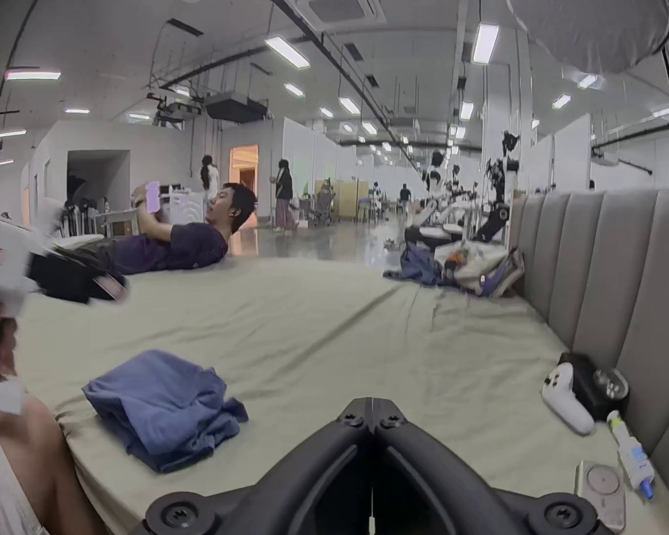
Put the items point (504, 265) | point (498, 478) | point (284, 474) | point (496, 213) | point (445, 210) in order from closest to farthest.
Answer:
point (284, 474) → point (498, 478) → point (504, 265) → point (496, 213) → point (445, 210)

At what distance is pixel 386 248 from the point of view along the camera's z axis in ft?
14.606

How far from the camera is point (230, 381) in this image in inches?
16.01

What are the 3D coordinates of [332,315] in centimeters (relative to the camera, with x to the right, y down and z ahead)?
(-0.7, 11.7, 66.8)

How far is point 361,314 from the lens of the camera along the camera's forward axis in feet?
2.211

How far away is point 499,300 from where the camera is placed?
743mm

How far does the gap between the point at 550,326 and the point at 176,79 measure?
7.718 metres

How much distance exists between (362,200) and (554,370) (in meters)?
7.133

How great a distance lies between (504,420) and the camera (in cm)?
29.2

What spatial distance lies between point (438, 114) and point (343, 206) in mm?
3826

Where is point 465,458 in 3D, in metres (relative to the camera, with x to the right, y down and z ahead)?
(0.145, 0.219, 0.244)

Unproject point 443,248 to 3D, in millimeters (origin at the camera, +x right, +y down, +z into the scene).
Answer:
(439, -80, 1073)

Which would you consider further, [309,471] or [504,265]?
[504,265]

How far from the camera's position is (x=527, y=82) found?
4.242 m

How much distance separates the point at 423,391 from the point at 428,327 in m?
0.235

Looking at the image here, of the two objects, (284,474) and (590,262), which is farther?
(590,262)

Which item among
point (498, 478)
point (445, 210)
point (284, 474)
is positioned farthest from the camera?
point (445, 210)

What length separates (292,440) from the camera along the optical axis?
0.293 metres

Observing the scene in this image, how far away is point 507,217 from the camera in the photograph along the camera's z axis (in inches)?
88.66

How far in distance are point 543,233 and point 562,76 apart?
753.0cm

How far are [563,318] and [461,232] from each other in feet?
14.320

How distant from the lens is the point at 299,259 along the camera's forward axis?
1305 millimetres

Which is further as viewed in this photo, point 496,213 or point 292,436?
point 496,213
